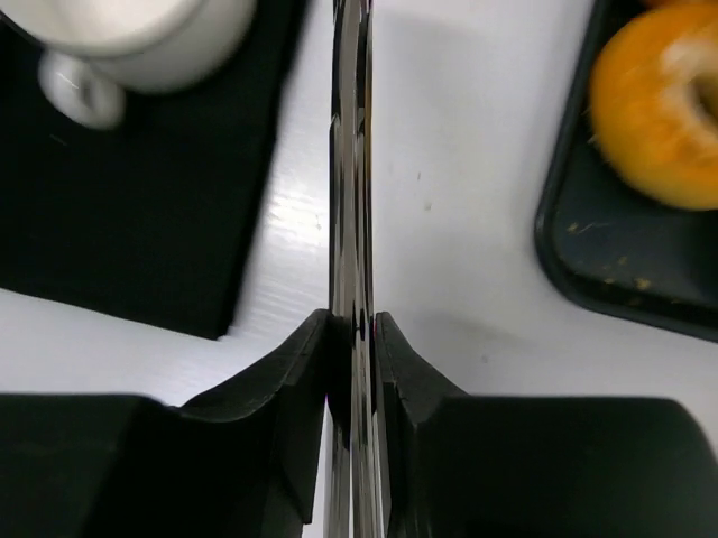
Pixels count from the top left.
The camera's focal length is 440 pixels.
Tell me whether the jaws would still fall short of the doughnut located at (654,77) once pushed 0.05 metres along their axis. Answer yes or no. yes
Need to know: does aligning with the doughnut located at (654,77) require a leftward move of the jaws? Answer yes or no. no
